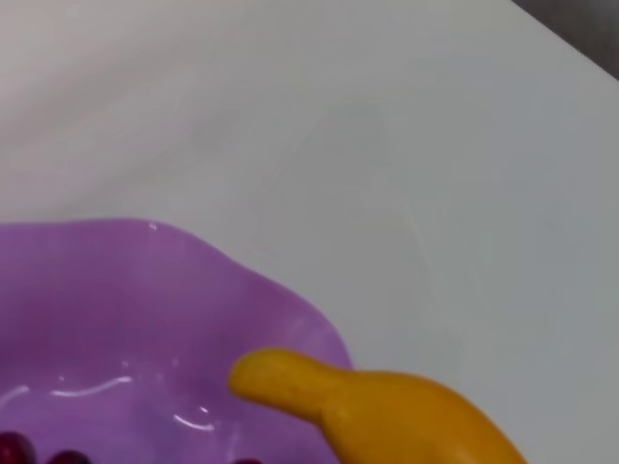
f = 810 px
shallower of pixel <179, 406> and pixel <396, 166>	pixel <179, 406>
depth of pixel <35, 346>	31 cm
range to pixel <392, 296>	37 cm
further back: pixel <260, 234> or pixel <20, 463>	pixel <260, 234>
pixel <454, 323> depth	37 cm
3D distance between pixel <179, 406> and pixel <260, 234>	9 cm
